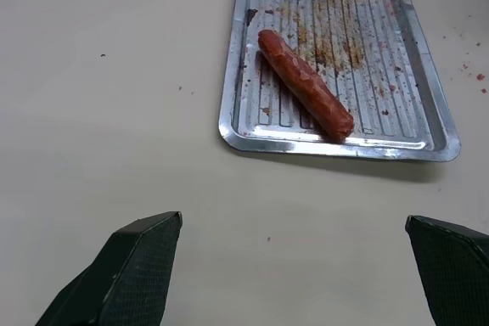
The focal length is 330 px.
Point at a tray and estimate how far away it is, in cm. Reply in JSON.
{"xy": [367, 47], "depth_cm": 22.7}
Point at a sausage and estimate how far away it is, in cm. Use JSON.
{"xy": [304, 82], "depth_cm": 18.4}
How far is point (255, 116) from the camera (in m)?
0.180
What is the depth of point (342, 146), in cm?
17.5
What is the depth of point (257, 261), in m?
0.137
